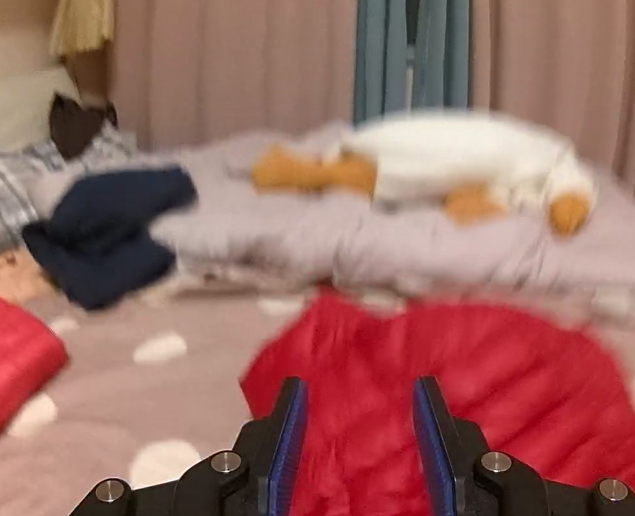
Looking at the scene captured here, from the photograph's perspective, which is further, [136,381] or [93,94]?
[93,94]

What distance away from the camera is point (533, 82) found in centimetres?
107.8

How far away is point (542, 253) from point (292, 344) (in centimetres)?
44.5

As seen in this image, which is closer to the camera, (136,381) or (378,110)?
(136,381)

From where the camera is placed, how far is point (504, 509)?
0.06 m

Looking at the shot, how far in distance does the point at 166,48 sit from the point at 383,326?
1419 millimetres

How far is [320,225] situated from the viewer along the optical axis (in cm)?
60.6

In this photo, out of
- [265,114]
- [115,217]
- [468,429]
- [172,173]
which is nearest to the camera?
[468,429]

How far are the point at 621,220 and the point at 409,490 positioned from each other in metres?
0.83

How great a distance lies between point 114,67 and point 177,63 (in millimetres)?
297

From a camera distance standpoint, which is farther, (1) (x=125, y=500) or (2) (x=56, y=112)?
(2) (x=56, y=112)

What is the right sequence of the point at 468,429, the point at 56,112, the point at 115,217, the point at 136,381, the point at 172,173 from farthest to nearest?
1. the point at 56,112
2. the point at 172,173
3. the point at 115,217
4. the point at 136,381
5. the point at 468,429

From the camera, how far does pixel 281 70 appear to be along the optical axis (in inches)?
49.08

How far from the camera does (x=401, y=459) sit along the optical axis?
213 mm

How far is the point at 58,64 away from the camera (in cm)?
124.6

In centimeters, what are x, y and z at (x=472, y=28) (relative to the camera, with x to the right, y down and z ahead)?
(46.7, -74.4, 104.7)

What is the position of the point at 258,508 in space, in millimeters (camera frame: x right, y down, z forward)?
(-13, 49, 67)

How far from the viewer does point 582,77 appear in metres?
1.02

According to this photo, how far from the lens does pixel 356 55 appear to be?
118.1 cm

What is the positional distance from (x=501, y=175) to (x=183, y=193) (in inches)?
24.82

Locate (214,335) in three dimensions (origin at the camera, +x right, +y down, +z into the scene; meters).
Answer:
(-0.126, 0.091, 0.463)

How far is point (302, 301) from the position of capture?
1.727 ft

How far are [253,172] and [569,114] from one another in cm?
104.9
